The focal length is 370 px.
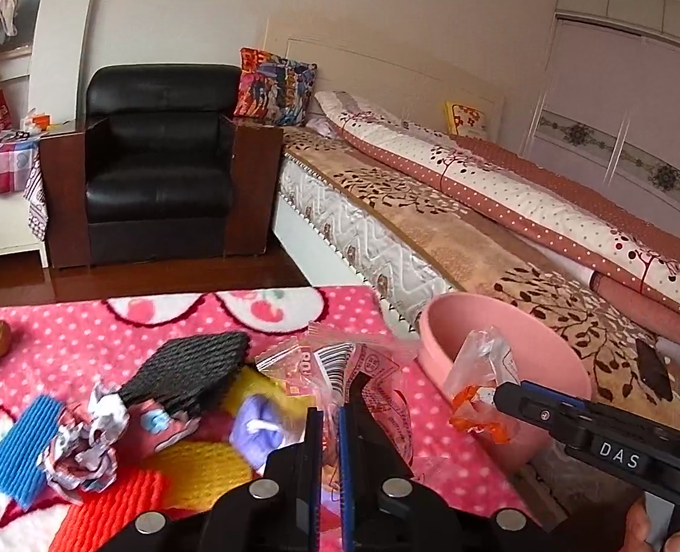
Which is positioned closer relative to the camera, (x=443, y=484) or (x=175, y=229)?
(x=443, y=484)

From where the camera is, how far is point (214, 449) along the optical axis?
22.3 centimetres

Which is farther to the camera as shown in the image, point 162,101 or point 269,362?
point 162,101

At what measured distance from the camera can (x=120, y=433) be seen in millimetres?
158

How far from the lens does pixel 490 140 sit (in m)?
2.473

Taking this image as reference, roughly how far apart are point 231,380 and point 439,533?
0.671 feet

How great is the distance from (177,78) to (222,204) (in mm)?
758

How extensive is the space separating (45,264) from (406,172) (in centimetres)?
140.5

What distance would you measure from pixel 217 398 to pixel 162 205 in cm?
116.8

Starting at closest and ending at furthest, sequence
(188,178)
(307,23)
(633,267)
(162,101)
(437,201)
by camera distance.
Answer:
(633,267) < (437,201) < (188,178) < (162,101) < (307,23)

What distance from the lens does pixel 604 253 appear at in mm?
594

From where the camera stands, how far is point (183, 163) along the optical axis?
1.313 meters

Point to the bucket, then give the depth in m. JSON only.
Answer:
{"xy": [548, 347], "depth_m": 0.432}

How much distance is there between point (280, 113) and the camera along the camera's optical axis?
1.636 metres

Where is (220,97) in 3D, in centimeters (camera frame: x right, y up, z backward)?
(-54.9, 86.1, -153.0)

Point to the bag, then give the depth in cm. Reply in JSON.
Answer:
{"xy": [483, 371], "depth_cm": 22.4}

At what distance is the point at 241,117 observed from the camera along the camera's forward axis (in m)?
1.503

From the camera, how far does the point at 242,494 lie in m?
0.069

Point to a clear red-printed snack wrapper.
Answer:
(363, 374)

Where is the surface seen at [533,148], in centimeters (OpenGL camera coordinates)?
(167.1, 115.6, -276.3)
